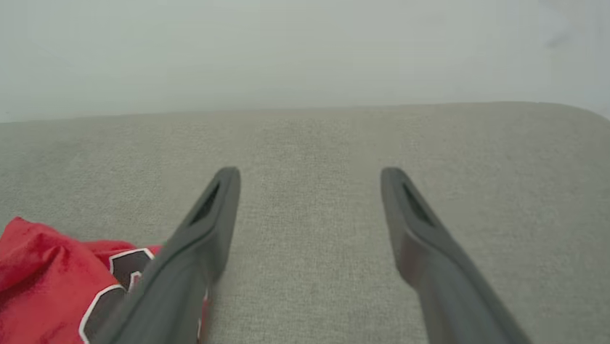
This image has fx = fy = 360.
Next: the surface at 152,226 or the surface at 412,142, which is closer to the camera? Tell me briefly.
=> The closer one is the surface at 152,226.
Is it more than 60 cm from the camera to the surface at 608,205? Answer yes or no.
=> no
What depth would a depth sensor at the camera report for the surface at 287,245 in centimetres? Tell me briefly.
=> Roughly 29.4 cm from the viewpoint.
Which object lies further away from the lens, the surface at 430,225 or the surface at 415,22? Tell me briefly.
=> That would be the surface at 415,22.
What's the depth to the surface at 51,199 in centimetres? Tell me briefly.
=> I'd estimate 37.4 cm.
